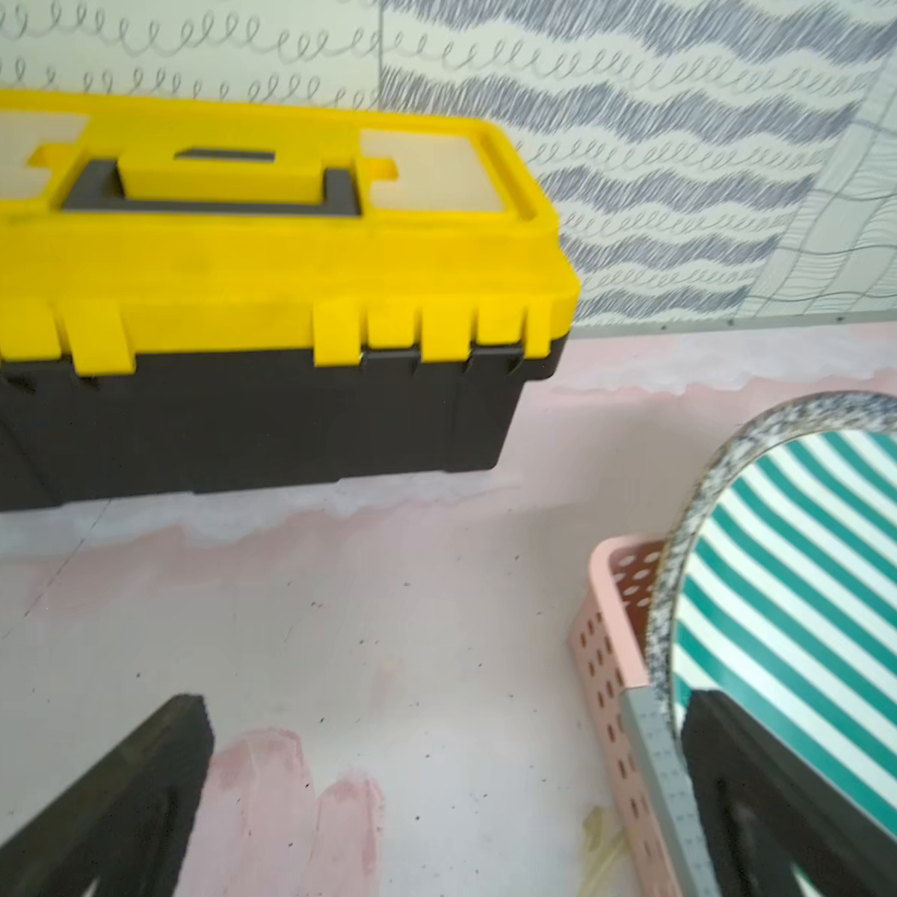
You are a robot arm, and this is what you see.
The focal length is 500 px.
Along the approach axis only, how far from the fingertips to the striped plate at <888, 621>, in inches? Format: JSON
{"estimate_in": 4.8}
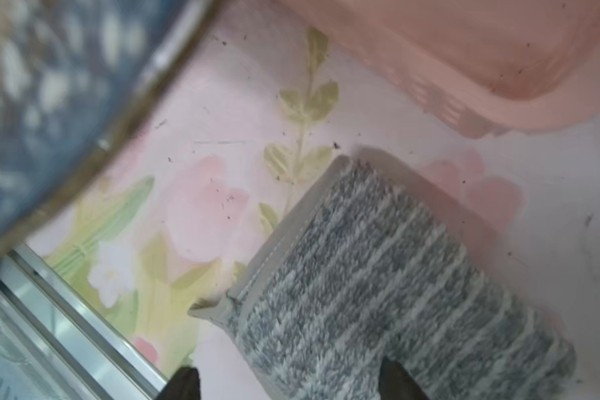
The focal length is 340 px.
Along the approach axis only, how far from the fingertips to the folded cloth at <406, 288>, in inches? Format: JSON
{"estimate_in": 1.8}
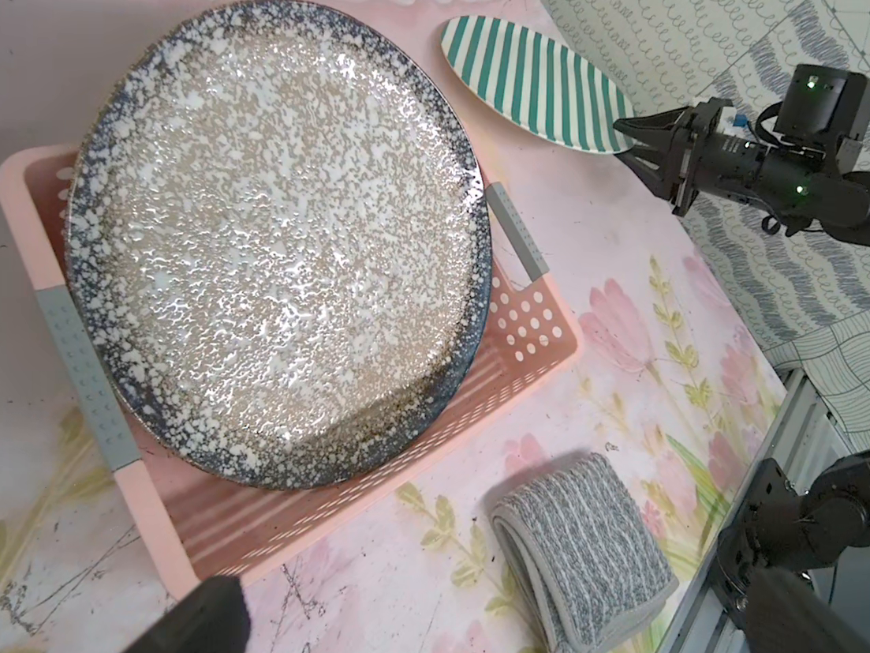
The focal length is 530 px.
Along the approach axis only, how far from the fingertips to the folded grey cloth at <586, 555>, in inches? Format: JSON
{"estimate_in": 8.1}
